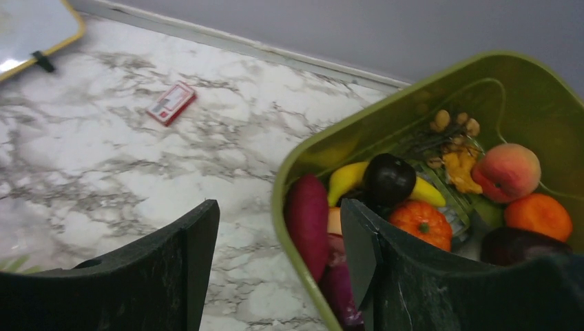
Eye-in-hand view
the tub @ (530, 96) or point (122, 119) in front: tub @ (530, 96)
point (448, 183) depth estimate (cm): 43.2
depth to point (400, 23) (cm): 44.6
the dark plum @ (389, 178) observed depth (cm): 34.3
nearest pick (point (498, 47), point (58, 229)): point (58, 229)
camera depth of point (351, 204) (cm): 13.1
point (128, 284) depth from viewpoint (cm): 6.5
